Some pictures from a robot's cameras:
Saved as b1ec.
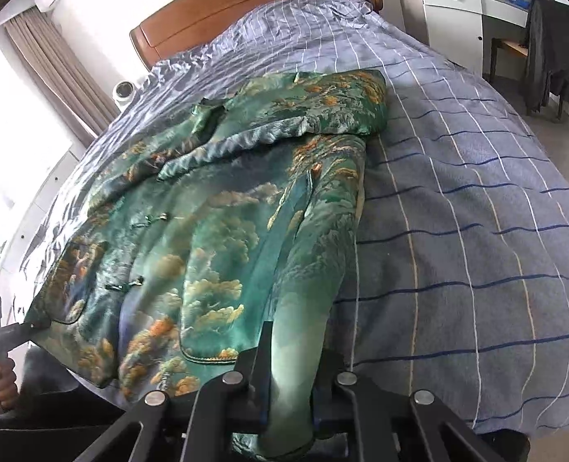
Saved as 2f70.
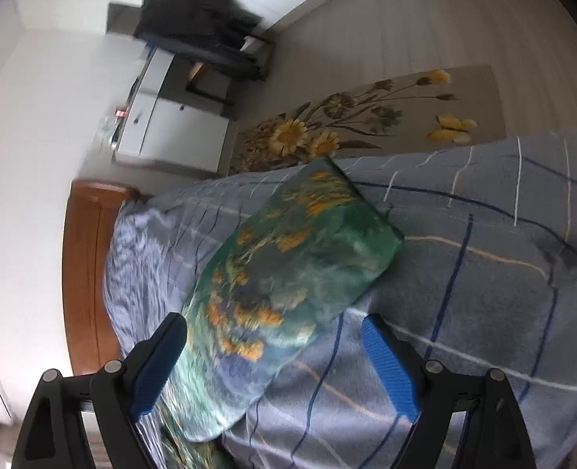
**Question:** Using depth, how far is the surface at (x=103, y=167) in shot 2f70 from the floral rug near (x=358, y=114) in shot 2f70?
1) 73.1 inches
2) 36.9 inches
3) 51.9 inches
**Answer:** 1

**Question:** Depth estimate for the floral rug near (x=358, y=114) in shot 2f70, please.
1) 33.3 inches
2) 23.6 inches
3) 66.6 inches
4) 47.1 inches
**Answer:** 1

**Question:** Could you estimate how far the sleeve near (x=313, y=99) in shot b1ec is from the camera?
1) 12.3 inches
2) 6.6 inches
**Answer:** 1

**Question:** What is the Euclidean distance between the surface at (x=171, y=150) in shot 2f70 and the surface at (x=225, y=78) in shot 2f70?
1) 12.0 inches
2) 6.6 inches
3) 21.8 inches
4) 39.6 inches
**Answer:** 4

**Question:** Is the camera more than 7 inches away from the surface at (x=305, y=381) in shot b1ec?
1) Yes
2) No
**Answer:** 2

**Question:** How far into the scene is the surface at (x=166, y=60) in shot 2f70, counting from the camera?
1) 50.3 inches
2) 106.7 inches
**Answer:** 1

